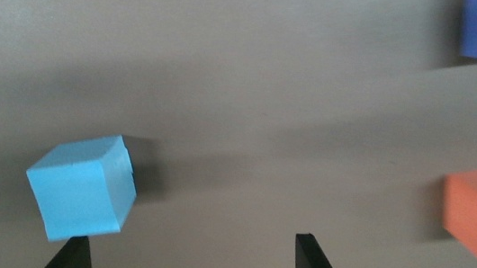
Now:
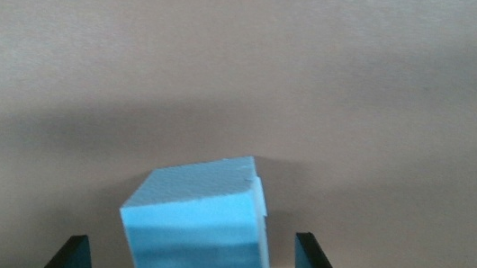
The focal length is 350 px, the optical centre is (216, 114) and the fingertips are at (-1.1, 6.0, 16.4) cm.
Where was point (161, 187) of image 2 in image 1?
[55, 157]
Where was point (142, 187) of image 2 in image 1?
[44, 157]
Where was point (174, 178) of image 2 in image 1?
[66, 150]
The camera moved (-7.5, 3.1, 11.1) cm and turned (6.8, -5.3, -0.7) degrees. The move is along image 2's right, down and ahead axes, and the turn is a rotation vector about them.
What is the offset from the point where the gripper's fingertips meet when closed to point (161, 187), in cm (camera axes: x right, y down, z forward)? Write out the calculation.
Same point in image 1: (55, 157)
Lens distortion: small
With the camera's turn undone = (55, 157) rotated by (-6.8, 5.3, 0.7) degrees = (89, 196)
Shift in x = 89 − 161 = -72 px
Pixels from centre = 89 − 216 = -127 px
Depth = (focal length × move right − pixels from centre × move ahead) ÷ shift = (350 × (-7.5) − (-127) × 11.1) ÷ (-72) = (-2625 − (-1409.7)) ÷ (-72) = -1215.3 ÷ (-72) = 16.9 cm
Right of the camera = (x − centre x) × depth ÷ focal length = (161 − 216) × 16.9 ÷ 350 = -2.7 cm
Down from the camera = (y − centre y) × depth ÷ focal length = (187 − 114) × 16.9 ÷ 350 = 3.5 cm
Offset = (right, down, depth) − fingertips = (-2.7, 3.5, 16.9) − (-1.1, 6.0, 16.4) = (-1.6, -2.5, 0.5) cm
Between the fingers? no
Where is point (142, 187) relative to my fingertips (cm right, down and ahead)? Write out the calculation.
Same point in image 1: (44, 157)
Lens distortion: small
With the camera's turn undone = (44, 157) rotated by (-6.8, 5.3, 0.7) degrees = (79, 196)
Shift in x = 79 − 142 = -63 px
Pixels from centre = 79 − 216 = -137 px
Depth = (focal length × move right − pixels from centre × move ahead) ÷ shift = (350 × (-7.5) − (-137) × 11.1) ÷ (-63) = (-2625 − (-1520.7)) ÷ (-63) = -1104.3 ÷ (-63) = 17.5 cm
Right of the camera = (x − centre x) × depth ÷ focal length = (142 − 216) × 17.5 ÷ 350 = -3.7 cm
Down from the camera = (y − centre y) × depth ÷ focal length = (187 − 114) × 17.5 ÷ 350 = 3.6 cm
Offset = (right, down, depth) − fingertips = (-3.7, 3.6, 17.5) − (-1.1, 6.0, 16.4) = (-2.6, -2.4, 1.1) cm
Between the fingers? no
